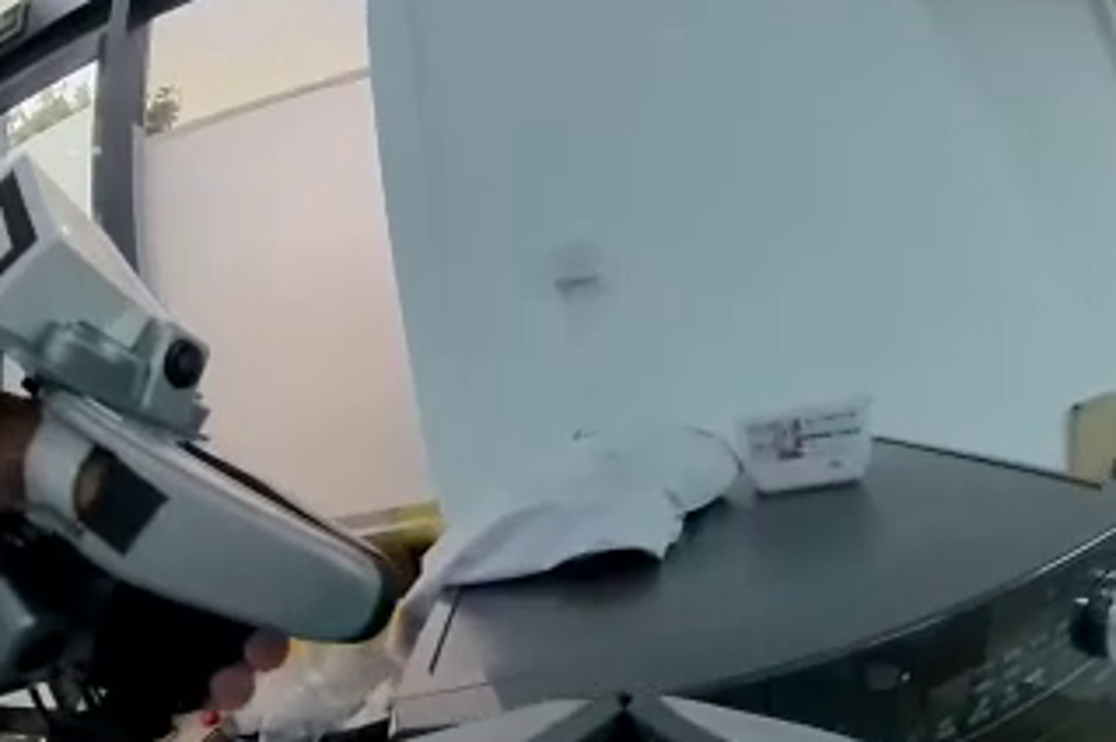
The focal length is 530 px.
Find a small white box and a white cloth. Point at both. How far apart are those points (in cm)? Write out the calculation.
Small white box: pixel (802, 439), depth ≈ 53.9 cm
White cloth: pixel (578, 505), depth ≈ 44.0 cm
Gap in the image plane ≈ 23.2 cm
Depth gap = 53.9 − 44.0 = 9.9 cm
Total distance = √(gap in the image plane² + depth gap²) = √(23.2² + 9.9²) = 25.2 cm
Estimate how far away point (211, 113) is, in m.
1.12
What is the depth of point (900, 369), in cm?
115.8
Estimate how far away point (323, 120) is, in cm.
116.7
